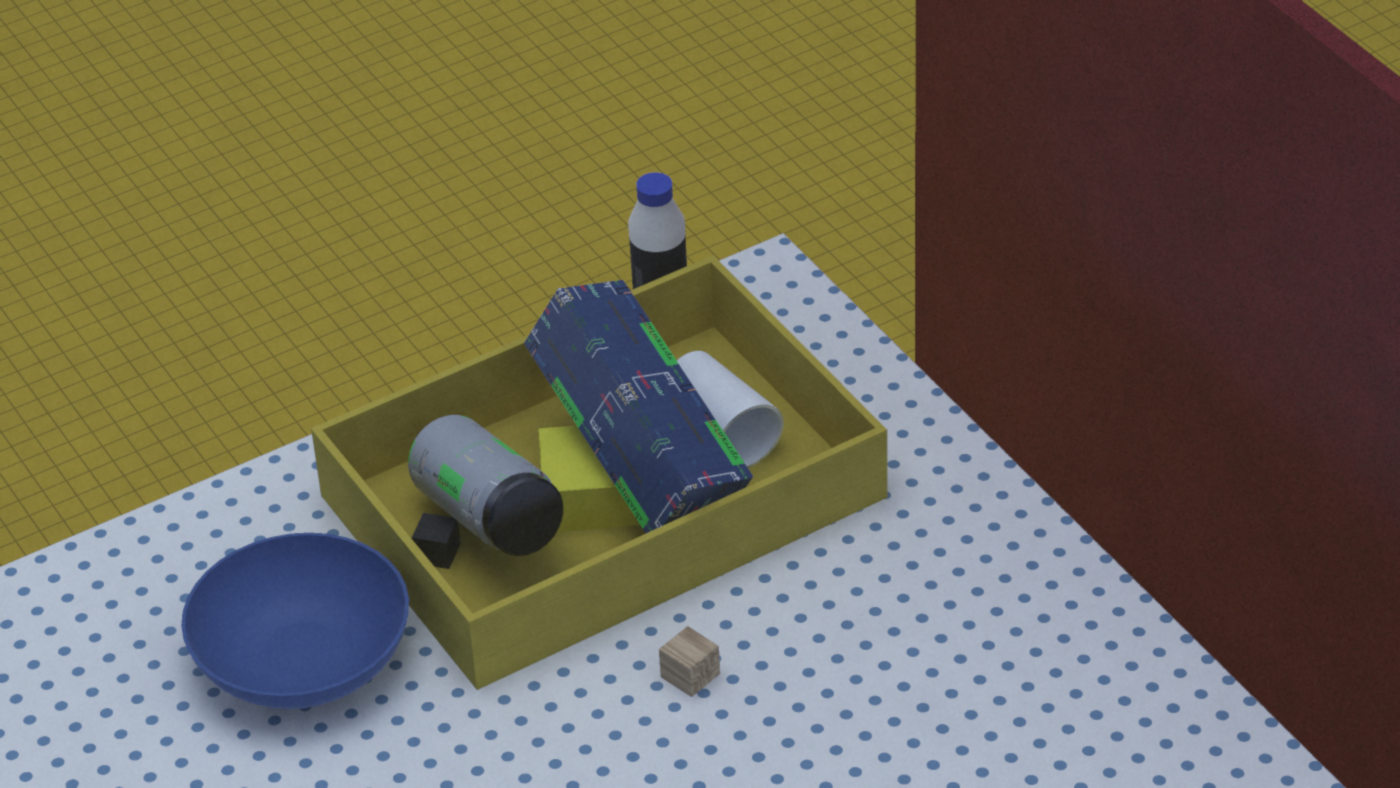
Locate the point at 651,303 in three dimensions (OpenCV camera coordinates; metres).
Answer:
(-0.040, -0.075, 3.034)

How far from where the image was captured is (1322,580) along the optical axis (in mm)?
2899

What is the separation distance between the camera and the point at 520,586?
2871mm

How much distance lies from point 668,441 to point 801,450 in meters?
0.18

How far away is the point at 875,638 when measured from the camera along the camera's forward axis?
281.9cm

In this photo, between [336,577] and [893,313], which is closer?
[336,577]

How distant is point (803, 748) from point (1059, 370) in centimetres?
55.8

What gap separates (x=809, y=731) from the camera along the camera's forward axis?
2.75m

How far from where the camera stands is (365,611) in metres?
2.84

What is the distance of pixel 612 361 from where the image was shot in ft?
9.39

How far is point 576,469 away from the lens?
9.518ft

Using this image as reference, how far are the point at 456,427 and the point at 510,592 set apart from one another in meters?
0.14

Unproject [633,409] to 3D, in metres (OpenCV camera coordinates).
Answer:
(-0.052, 0.012, 2.841)

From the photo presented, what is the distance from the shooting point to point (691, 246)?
4200 millimetres

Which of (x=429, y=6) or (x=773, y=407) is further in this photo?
(x=429, y=6)

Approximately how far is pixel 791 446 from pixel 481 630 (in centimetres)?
35.4
